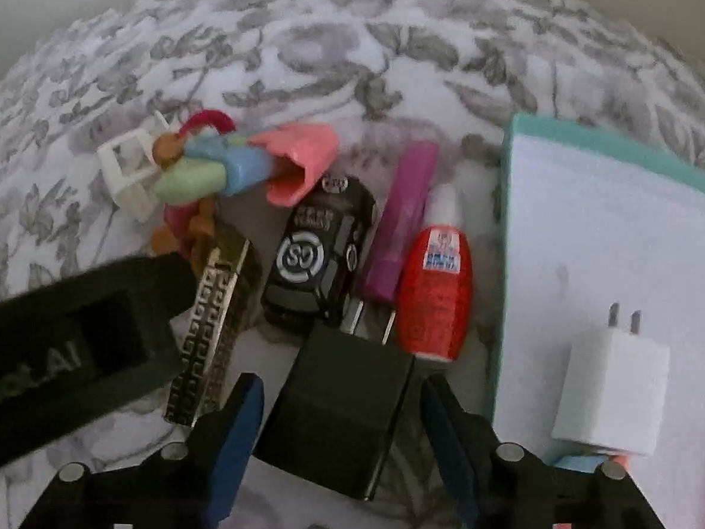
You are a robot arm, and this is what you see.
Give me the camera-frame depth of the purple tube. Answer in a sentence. The distance from the camera to the purple tube is 5.8 inches.
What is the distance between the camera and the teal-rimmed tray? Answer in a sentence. From the viewpoint of this photo, the teal-rimmed tray is 4.9 inches away.
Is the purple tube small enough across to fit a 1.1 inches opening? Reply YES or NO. YES
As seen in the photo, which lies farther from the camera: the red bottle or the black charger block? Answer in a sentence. Comparing the red bottle with the black charger block, the object at greater depth is the red bottle.
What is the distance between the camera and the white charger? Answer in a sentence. The z-distance from the camera to the white charger is 3.8 inches.
